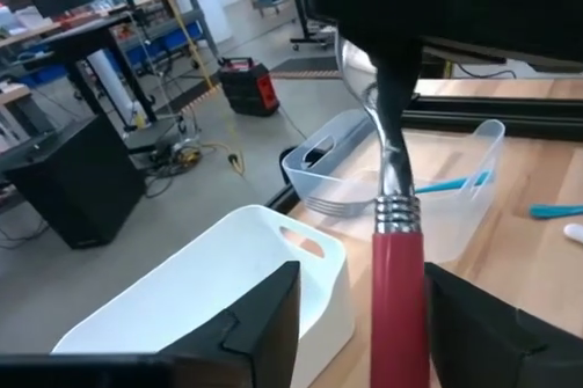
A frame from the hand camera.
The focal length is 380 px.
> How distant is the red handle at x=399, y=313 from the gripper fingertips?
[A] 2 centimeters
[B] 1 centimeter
A
